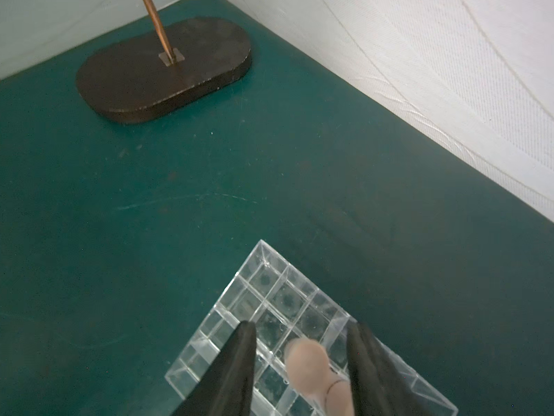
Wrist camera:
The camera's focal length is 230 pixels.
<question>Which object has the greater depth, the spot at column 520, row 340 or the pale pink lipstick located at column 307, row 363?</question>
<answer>the spot at column 520, row 340</answer>
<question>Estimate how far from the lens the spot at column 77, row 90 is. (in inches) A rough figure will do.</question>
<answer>12 inches</answer>
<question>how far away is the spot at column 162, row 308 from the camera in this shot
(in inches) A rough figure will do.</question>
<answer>8 inches</answer>
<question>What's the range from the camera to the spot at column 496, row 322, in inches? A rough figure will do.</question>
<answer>8 inches</answer>
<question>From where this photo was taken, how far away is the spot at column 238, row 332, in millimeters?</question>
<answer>87 millimeters</answer>
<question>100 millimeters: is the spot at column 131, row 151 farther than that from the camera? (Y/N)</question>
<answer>Y</answer>
